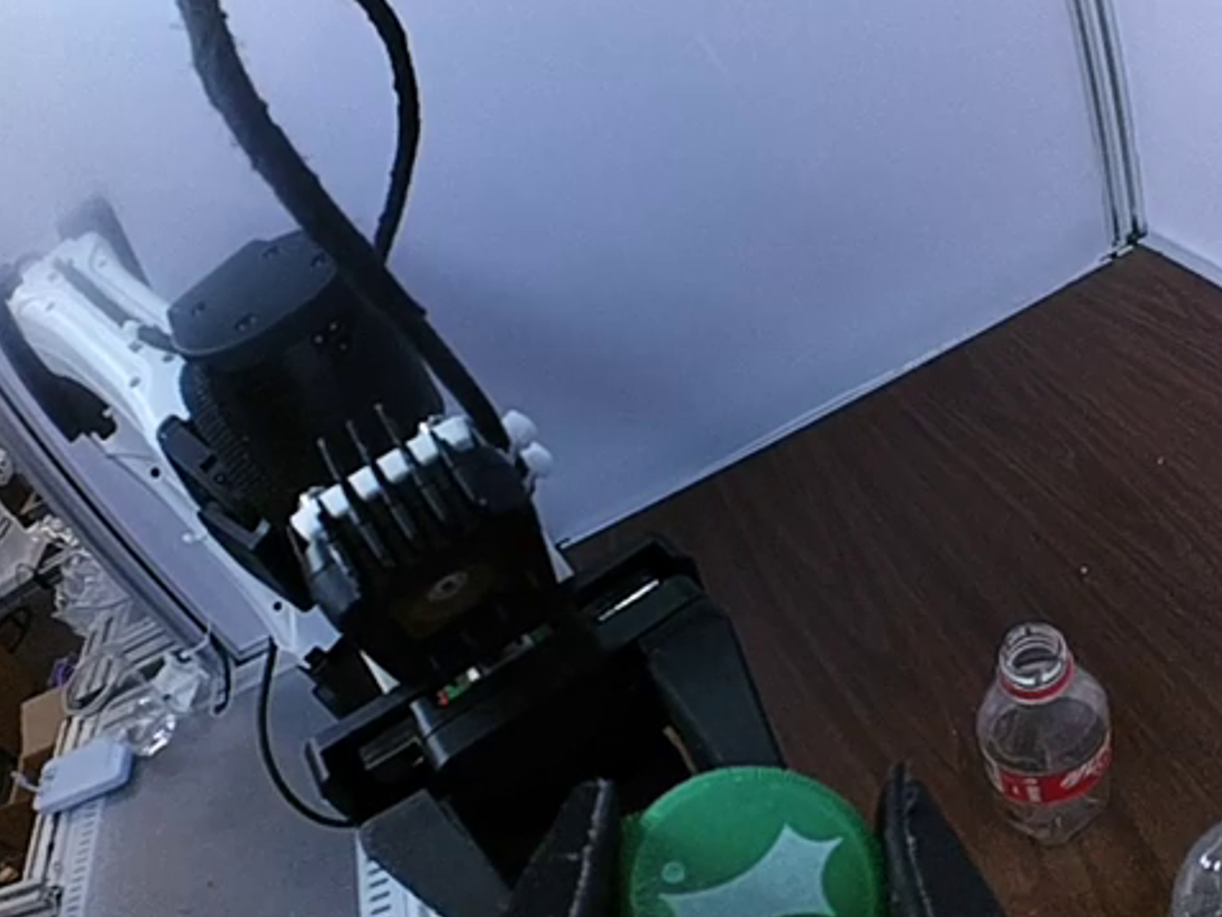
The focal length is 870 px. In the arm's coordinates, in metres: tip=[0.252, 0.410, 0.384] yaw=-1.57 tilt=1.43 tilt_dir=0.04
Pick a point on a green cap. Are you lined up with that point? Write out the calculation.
Green cap: pixel (751, 902)
Where the gripper would land if lowered vertically: (746, 828)
Gap right in the image: about 0.003 m
Gap up in the image: about -0.014 m
Image right, in the arm's axes = (cos(yaw), sin(yaw)) = (cos(-1.57), sin(-1.57)) = (0.001, -1.000)
Image up, in the arm's axes = (-sin(yaw), cos(yaw)) = (1.000, 0.001)
Move = gap right * image right + gap up * image up = 0.003 * (0.001, -1.000) + (-0.014) * (1.000, 0.001) = (-0.014, -0.003) m
Target = tip + move = (0.252, 0.410) + (-0.014, -0.003) = (0.238, 0.407) m
Distance to move = sqrt((-0.014)^2 + (-0.003)^2) = 0.014 m
Lined up (within 0.02 m)? 0.014 < 0.02, so yes
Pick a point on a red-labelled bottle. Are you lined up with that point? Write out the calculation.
Red-labelled bottle: pixel (1043, 733)
Where the gripper would land if lowered vertically: (746, 828)
Gap right in the image: about 0.053 m
Gap up in the image: about 0.149 m
Image right, in the arm's axes = (cos(yaw), sin(yaw)) = (cos(-1.57), sin(-1.57)) = (0.001, -1.000)
Image up, in the arm's axes = (-sin(yaw), cos(yaw)) = (1.000, 0.001)
Move = gap right * image right + gap up * image up = 0.053 * (0.001, -1.000) + 0.149 * (1.000, 0.001) = (0.149, -0.053) m
Target = tip + move = (0.252, 0.410) + (0.149, -0.053) = (0.401, 0.357) m
Distance to move = sqrt(0.149^2 + (-0.053)^2) = 0.158 m
Lined up (within 0.02 m)? 0.158 >= 0.02, so no
